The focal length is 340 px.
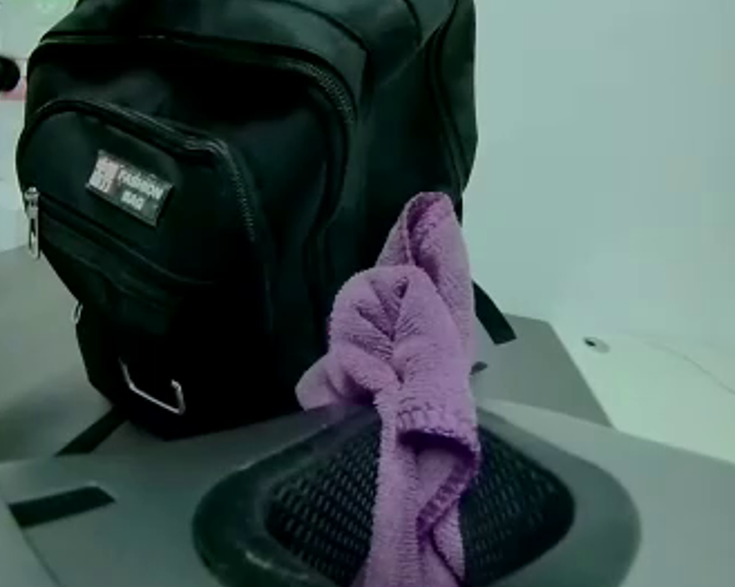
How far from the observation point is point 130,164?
159 millimetres

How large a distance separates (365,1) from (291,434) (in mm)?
168

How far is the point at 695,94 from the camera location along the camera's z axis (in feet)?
1.559

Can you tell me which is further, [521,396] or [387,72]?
[521,396]

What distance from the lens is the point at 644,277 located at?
0.668 m

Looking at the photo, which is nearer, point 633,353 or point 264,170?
point 264,170

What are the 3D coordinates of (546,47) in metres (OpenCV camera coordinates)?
(0.374, -0.520, 0.533)

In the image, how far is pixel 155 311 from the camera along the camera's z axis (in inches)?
6.53

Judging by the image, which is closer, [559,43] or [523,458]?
[523,458]

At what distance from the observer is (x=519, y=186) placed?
0.659m

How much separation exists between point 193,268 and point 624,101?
0.853 meters

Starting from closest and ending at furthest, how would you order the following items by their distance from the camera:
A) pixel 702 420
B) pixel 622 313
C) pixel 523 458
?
pixel 523 458 → pixel 702 420 → pixel 622 313

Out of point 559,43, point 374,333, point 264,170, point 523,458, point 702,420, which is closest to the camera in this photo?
point 523,458

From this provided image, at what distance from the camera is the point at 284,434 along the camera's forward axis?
0.089m

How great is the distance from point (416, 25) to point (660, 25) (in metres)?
0.857

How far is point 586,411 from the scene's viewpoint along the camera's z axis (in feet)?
1.509

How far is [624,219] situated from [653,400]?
41.2 cm

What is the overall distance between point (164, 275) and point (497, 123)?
692 mm

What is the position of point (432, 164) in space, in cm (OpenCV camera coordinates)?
(4.4, -8.9, 21.8)

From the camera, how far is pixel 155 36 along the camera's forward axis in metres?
0.140

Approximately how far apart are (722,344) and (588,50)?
36.24 inches

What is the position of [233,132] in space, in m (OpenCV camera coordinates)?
(-0.063, -0.070, 0.138)

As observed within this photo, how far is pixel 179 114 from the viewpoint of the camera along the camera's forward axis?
153 millimetres
